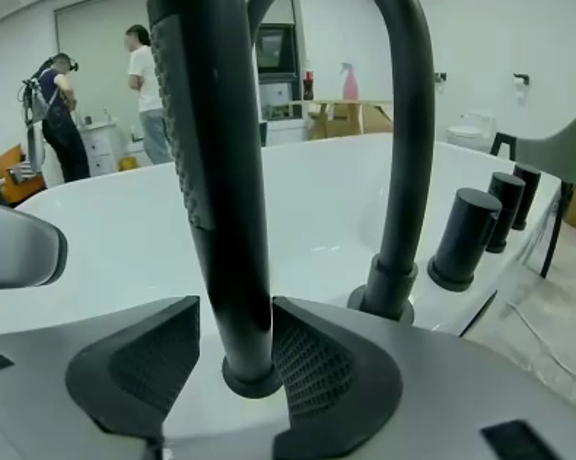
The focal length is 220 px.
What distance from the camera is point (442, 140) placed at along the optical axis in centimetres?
265.4

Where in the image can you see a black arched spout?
(394,34)

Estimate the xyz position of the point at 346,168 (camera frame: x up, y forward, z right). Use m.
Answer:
(0.242, 0.872, 0.240)

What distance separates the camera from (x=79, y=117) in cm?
164.6

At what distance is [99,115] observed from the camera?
1.842m

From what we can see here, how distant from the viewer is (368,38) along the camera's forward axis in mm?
2627

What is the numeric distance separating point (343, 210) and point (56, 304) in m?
1.164

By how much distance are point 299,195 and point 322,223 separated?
162 millimetres

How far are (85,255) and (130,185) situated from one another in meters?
0.298

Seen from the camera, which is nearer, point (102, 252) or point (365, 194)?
point (102, 252)

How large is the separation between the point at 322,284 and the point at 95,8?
3.667 m

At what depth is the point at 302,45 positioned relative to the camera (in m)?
2.404

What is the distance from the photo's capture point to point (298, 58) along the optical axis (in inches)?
101.42

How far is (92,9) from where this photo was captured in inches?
44.81

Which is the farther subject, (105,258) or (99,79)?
(99,79)

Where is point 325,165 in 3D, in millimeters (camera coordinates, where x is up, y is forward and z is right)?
(244, 833, 151)

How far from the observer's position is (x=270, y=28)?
225.1cm

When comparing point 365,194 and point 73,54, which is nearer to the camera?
point 365,194
